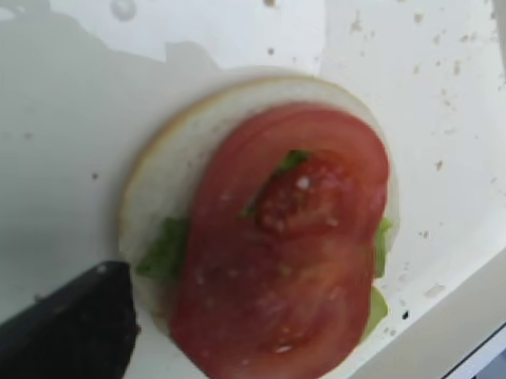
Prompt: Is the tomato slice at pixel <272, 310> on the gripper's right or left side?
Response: Left.

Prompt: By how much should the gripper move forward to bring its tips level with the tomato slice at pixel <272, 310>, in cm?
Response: 2.3 centimeters.

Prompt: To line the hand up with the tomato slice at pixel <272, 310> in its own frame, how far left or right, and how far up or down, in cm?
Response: Left 1.6 centimeters; down 2.1 centimeters.

